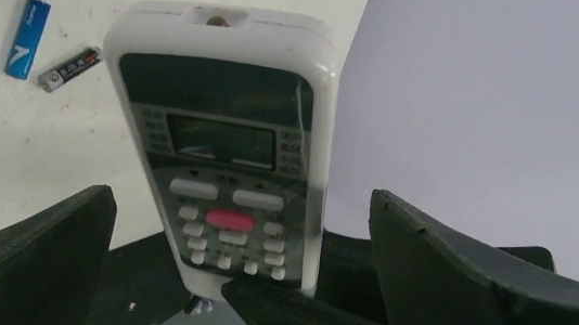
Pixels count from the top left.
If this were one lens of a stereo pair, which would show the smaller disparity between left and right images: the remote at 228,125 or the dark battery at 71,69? The dark battery.
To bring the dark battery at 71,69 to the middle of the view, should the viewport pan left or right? Left.
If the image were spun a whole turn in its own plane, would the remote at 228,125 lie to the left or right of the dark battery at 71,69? Right.
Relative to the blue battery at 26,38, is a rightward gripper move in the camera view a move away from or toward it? Away from.
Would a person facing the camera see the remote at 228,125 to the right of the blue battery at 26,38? No.
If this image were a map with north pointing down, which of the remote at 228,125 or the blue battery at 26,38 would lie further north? The remote.
